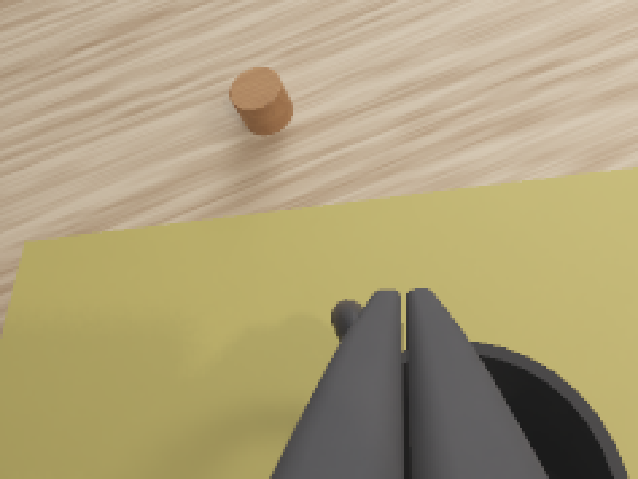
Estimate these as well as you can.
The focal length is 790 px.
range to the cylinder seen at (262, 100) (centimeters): 34.6
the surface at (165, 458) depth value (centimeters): 30.5
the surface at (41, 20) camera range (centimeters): 44.1
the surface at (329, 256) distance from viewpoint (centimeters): 32.4
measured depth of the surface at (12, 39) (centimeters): 43.9
